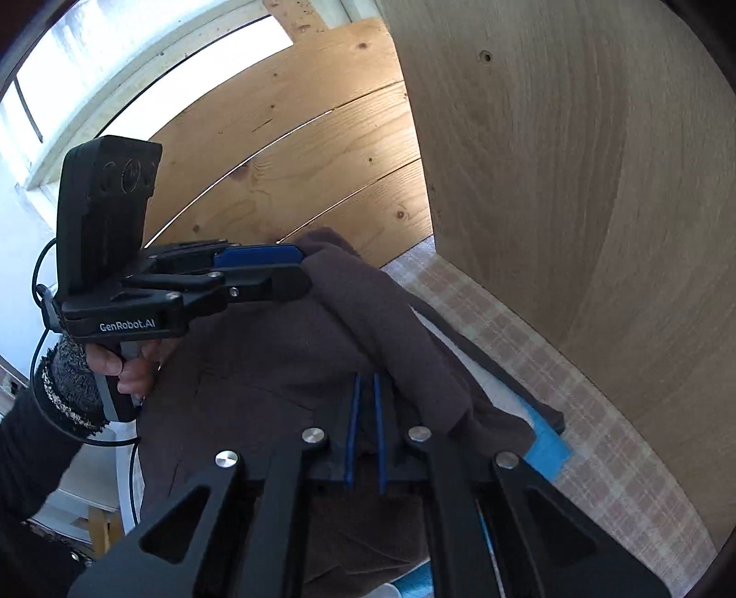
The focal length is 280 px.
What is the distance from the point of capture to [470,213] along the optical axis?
0.221 metres

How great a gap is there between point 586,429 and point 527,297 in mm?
120

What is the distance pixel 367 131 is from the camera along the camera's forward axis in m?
0.261

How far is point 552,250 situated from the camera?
15.9 cm

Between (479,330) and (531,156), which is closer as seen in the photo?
(531,156)

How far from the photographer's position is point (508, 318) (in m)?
0.230

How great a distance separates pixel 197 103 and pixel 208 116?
0.070 ft

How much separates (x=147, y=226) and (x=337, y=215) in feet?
0.696

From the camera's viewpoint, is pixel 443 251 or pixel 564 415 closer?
pixel 564 415

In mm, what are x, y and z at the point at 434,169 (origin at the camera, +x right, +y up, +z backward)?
(58, 122, -228)

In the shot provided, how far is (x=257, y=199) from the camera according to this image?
259 millimetres

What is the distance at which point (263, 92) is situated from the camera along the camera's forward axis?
0.682ft

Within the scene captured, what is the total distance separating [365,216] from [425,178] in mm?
85

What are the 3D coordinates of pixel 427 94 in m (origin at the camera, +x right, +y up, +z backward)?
(0.044, 0.159, -0.167)

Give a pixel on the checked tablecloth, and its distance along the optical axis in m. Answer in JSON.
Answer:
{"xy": [598, 414], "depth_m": 0.150}

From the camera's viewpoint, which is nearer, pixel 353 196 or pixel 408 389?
pixel 408 389

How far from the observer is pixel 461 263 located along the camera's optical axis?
275mm

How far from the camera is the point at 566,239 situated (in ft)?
0.464
